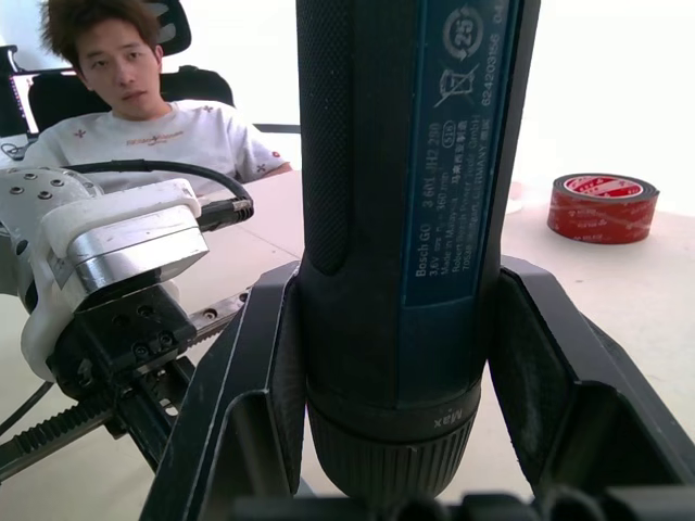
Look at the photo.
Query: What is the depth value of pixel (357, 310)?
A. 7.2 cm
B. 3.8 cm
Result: A
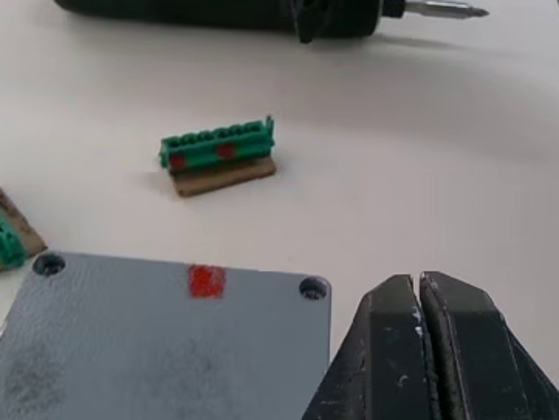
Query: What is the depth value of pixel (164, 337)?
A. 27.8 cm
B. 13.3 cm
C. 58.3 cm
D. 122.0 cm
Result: B
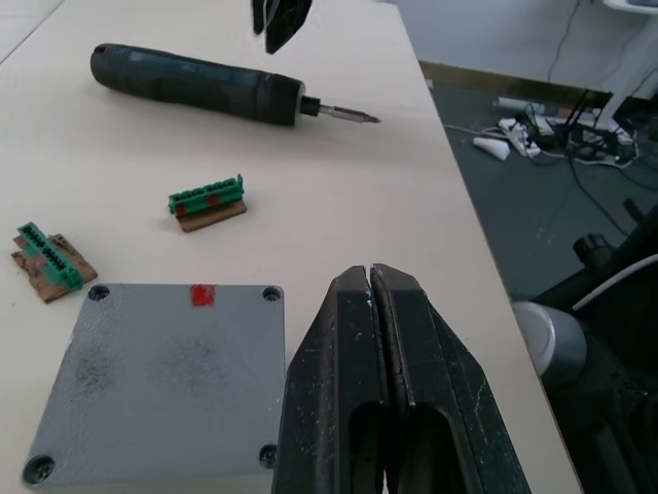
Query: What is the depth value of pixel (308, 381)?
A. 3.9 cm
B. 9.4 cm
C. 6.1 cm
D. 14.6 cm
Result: C
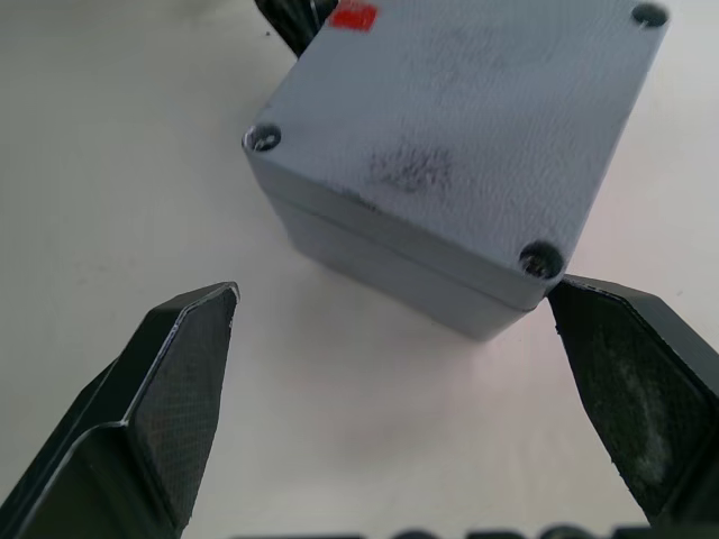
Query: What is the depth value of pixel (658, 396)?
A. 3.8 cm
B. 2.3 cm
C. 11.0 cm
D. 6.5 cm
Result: D
